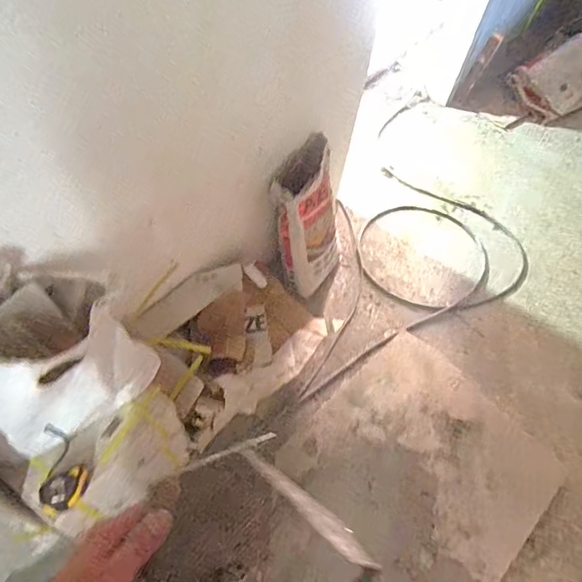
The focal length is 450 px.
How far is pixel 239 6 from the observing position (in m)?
1.065

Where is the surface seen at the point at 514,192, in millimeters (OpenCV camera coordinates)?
(1102, -485, 2240)

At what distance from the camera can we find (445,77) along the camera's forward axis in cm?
256.3

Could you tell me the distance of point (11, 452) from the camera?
88.4cm

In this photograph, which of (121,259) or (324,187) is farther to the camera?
(324,187)

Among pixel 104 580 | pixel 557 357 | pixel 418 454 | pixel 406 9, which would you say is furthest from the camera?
pixel 406 9

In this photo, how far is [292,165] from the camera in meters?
1.493

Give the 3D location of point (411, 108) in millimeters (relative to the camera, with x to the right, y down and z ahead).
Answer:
(683, -1037, 2582)

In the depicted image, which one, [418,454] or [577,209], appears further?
[577,209]

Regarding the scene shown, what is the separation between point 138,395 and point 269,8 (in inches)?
39.26

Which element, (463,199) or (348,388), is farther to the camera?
(463,199)

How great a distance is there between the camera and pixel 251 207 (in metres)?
1.504

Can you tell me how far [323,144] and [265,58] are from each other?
330mm

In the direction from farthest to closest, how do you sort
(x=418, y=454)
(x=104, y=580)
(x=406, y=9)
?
(x=406, y=9), (x=418, y=454), (x=104, y=580)

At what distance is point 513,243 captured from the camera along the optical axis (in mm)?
2065

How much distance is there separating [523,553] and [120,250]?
1.436m

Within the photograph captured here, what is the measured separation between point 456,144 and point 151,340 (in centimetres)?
199.7

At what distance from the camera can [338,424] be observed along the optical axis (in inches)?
58.20

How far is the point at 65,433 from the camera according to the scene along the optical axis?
2.896ft

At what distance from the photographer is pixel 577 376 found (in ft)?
5.388

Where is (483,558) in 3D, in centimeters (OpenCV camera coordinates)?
(54.7, 75.9, 128.9)

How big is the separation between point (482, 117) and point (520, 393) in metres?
1.655

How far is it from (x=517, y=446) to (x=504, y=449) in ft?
0.158
